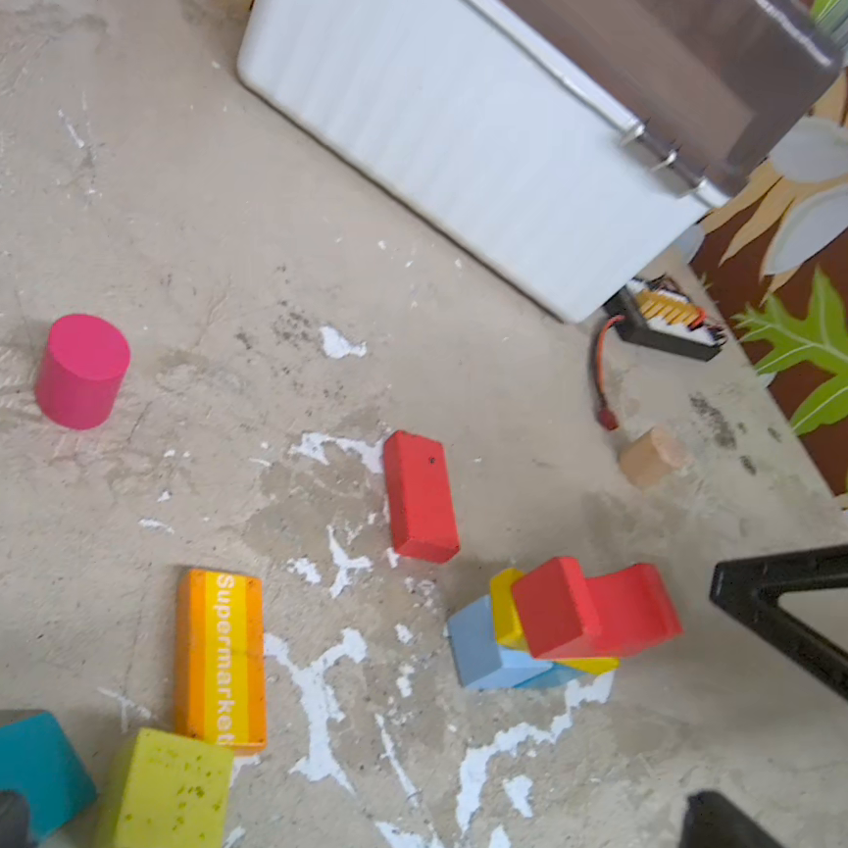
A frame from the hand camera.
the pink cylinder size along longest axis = 4.1 cm
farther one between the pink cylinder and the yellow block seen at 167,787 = the pink cylinder
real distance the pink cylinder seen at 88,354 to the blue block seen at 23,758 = 12.9 cm
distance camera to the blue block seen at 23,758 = 18.0 cm
